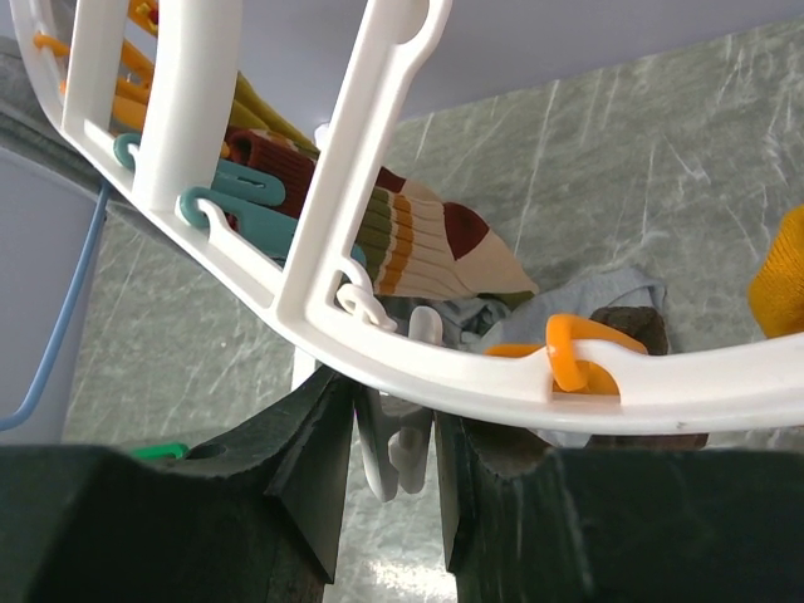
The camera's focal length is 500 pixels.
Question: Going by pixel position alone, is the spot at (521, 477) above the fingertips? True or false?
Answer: False.

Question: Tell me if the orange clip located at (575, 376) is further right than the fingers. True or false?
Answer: true

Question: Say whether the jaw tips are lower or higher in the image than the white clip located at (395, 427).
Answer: The jaw tips are higher in the image.

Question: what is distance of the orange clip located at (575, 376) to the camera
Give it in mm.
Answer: That's 75 mm.

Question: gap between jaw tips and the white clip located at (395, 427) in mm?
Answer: Around 24 mm, I'd say.

